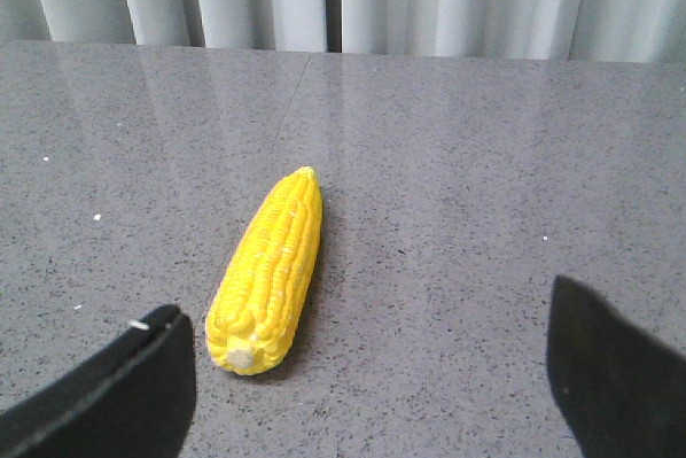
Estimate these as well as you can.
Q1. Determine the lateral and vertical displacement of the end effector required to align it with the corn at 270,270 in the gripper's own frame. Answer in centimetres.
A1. Left 5.6 centimetres, down 8.4 centimetres.

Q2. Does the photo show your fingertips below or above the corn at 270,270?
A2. Below.

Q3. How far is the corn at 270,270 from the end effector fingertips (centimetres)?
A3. 20.7 centimetres.

